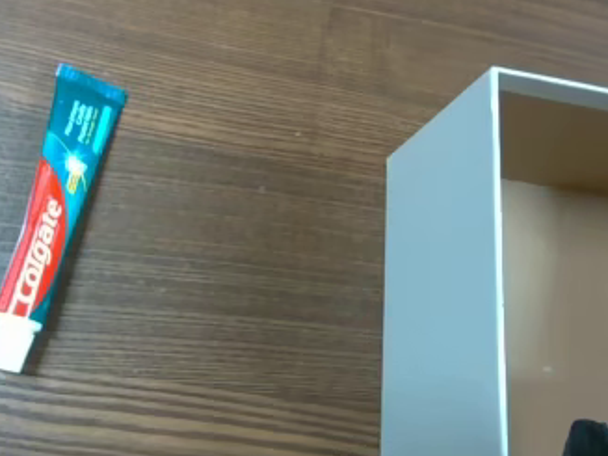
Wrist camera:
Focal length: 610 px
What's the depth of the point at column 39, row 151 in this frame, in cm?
Approximately 28.5 centimeters.
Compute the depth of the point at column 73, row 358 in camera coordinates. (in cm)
The camera is 26.7 centimeters from the point at column 73, row 358.
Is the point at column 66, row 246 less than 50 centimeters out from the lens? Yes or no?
Yes.
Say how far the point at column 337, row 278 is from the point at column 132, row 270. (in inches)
Roughly 4.0 inches in a straight line.
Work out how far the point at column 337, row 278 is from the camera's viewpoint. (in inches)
It's roughly 12.2 inches from the lens.
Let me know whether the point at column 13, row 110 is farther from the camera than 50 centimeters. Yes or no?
No.
